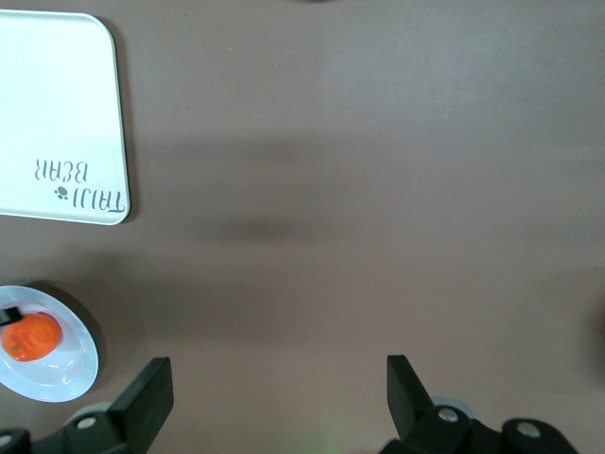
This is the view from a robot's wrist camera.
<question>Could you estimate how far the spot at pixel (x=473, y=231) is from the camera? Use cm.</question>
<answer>Its depth is about 46.2 cm.</answer>
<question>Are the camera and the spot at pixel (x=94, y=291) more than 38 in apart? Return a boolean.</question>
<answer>False</answer>
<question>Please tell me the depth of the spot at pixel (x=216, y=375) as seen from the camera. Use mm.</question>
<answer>I'd say 591 mm.</answer>
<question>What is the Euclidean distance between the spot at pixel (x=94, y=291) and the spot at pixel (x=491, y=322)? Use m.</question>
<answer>I'd say 0.592 m.</answer>
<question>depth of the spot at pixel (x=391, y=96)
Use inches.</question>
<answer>Its depth is about 16.7 in.</answer>
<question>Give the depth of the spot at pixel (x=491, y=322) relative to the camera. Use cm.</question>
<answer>Approximately 49.8 cm.</answer>
